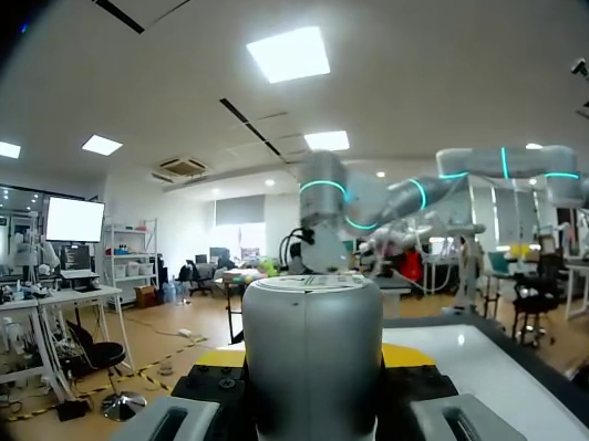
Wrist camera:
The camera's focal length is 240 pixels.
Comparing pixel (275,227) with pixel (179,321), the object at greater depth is pixel (275,227).
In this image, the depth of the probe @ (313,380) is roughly 6 centimetres.
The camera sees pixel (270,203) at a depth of 527 centimetres.
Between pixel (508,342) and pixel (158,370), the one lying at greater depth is pixel (158,370).
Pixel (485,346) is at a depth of 38 centimetres.
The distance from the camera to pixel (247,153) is 374 centimetres.
